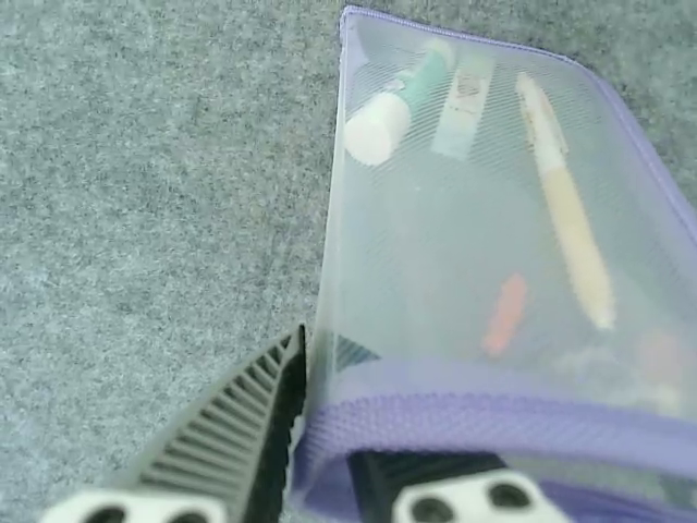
How far does the white-capped tube at (387,109) lie from the point of view of this shot? (in centimetres) Leave out the unit.
21.1

Distance of the white-capped tube at (387,109) relative to the spot at pixel (319,224)? (in centimetres) Leave out the unit.
6.5

Is it more than 40 cm from the camera to the spot at pixel (261,295)? (yes/no)
no

What distance separates the spot at pixel (391,451) from the camera? (in centimetres) Leave out the unit.
8.5

Distance from the spot at pixel (221,147) to the spot at pixel (670,110)? (in centimetres) Leave out the unit.
22.4

Measure how far the spot at pixel (214,328) and the spot at pixel (261,295) are from each other. (in centimetres) Leave out the unit.
2.9

